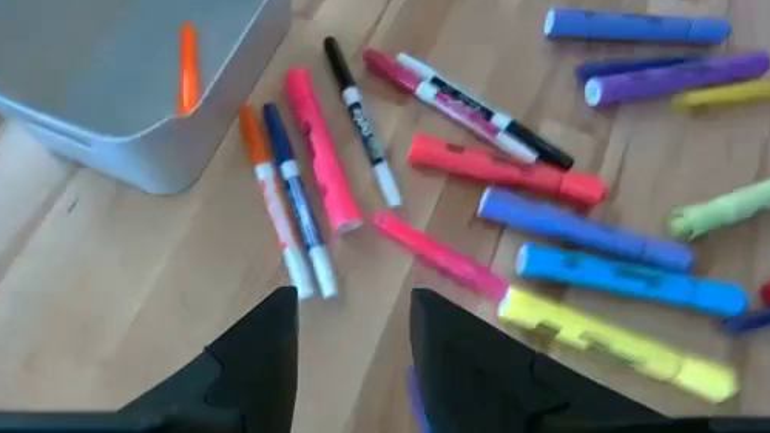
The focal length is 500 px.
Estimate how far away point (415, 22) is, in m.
0.369
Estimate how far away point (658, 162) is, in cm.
31.8
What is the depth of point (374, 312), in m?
0.288
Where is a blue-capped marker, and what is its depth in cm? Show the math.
Location: (545, 262)
Endpoints: (517, 257), (747, 304)
Size in pixels = √((747 - 517)² + (304 - 257)²) = 235 px
Real size ≈ 12.3 cm
Depth = focal length · real size / size in pixels = 500 · 12.3 / 235 = 26.2 cm
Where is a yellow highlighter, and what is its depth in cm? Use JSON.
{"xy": [705, 378], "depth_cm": 25.5}
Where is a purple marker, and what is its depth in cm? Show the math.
Location: (650, 83)
Endpoints: (586, 94), (768, 62)
Size in pixels = √((768 - 586)² + (94 - 62)²) = 185 px
Real size ≈ 12.2 cm
Depth = focal length · real size / size in pixels = 500 · 12.2 / 185 = 33.0 cm
